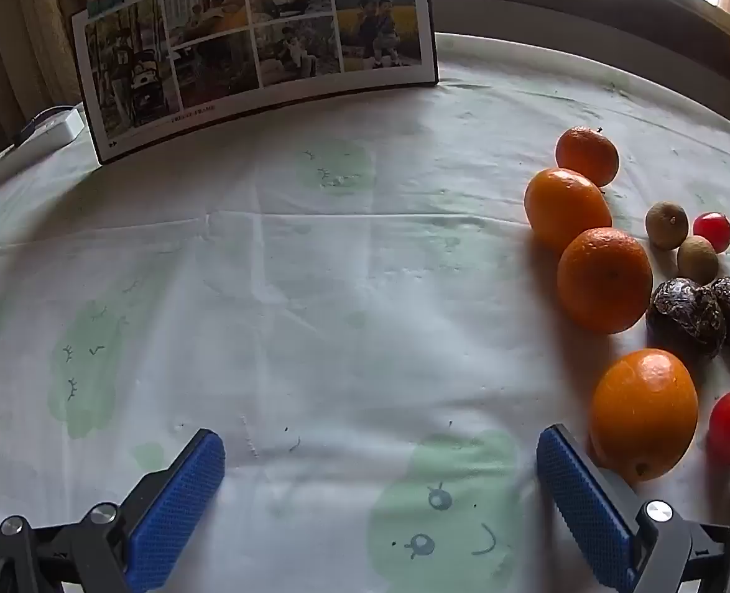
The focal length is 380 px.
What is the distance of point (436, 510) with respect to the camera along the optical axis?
0.10m

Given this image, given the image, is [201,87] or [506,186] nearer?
[506,186]

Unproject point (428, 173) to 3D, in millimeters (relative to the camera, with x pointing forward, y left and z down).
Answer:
(198, -34, -67)

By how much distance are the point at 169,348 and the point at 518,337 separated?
13.3 centimetres

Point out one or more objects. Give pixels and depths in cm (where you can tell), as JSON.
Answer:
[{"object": "photo collage board", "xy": [260, 43], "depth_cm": 23.9}, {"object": "white power strip", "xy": [30, 143]}]

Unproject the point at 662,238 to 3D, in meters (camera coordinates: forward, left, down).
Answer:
(0.154, -0.154, -0.034)

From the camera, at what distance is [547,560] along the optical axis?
82mm

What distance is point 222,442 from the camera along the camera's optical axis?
10.9cm

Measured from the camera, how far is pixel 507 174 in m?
0.20

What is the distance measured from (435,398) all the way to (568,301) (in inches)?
2.39

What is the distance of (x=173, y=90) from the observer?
0.779 feet

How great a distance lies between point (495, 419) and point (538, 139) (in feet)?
0.66

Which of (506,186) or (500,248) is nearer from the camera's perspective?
(500,248)

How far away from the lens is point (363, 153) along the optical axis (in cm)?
21.4

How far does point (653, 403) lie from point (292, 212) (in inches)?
6.60

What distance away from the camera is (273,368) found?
0.13m

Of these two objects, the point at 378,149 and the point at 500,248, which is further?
the point at 378,149

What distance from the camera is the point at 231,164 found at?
8.57 inches
